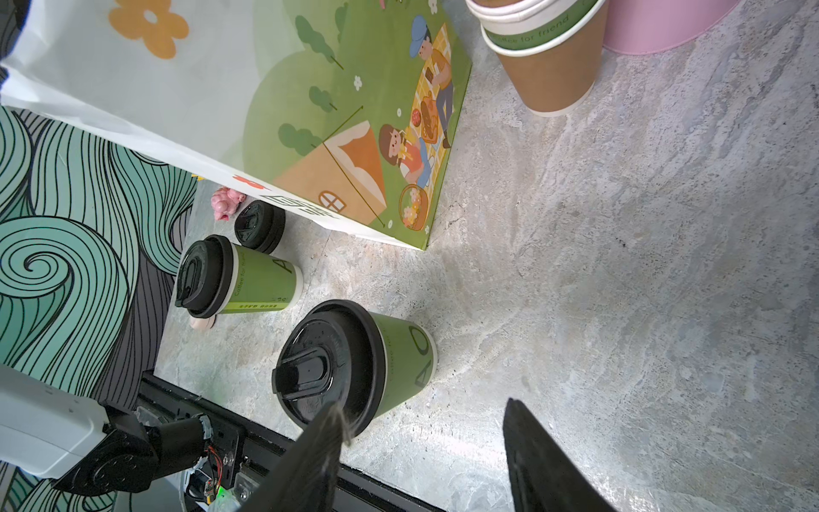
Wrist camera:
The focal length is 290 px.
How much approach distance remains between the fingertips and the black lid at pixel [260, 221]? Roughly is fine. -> around 14 inches
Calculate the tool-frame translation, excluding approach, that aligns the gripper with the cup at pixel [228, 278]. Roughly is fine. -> 8 inches to the left, 3 inches down
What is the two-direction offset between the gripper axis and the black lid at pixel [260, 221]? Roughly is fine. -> 10 inches to the left, 3 inches down
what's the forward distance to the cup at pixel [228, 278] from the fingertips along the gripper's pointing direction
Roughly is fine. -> around 8 inches
